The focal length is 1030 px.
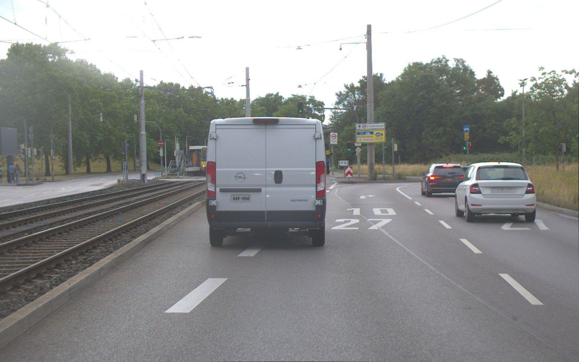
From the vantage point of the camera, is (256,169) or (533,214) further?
(533,214)

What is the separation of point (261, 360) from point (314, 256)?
7.57 meters

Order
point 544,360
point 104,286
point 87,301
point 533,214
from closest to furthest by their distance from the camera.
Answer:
point 544,360, point 87,301, point 104,286, point 533,214

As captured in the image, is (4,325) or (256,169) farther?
(256,169)

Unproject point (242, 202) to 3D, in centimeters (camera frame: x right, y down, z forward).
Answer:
(-72, 41, 1663)

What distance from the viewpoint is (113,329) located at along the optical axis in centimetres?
877

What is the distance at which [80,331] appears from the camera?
8643mm

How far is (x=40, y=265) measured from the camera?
1400 cm

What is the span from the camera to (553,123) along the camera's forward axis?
48.9m

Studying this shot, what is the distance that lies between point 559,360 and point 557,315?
7.35ft

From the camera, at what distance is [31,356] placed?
7.65 m

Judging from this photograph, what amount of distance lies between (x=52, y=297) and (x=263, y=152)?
7.19 m

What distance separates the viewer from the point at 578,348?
317 inches

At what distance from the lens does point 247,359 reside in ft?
25.1

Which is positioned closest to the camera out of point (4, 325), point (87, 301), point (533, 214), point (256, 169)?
point (4, 325)

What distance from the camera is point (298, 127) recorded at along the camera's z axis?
16.6 meters

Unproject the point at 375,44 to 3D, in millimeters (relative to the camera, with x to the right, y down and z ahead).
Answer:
(6711, -10062, 78954)

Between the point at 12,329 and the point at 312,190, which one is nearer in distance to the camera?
the point at 12,329

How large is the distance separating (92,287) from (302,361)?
462 cm

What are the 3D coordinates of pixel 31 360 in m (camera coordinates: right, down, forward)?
(-1.85, 1.32, 7.48)

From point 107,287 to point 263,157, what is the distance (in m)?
5.58

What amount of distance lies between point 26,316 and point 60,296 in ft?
4.40

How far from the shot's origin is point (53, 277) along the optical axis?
11662mm
